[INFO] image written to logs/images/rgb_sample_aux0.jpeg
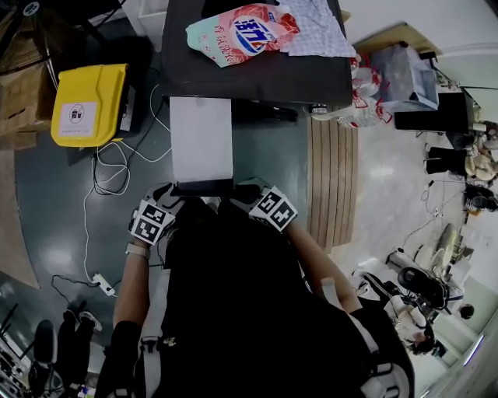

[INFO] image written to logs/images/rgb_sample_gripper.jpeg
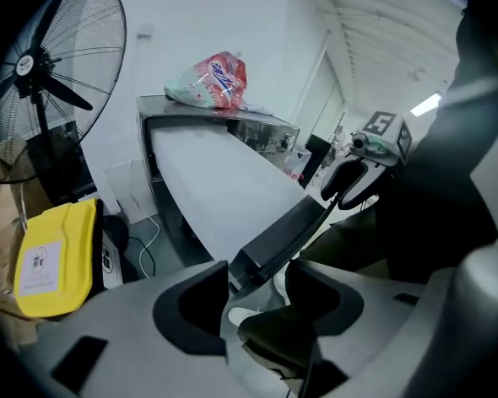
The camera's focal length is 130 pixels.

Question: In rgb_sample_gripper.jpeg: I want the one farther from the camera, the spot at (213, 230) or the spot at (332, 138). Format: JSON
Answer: {"result": "spot at (332, 138)"}

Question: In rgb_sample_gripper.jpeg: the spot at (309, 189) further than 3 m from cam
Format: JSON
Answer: {"result": false}

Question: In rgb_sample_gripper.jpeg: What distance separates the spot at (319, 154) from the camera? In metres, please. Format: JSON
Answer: {"result_m": 1.93}

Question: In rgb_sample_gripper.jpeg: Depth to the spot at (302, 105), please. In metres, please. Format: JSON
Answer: {"result_m": 1.64}

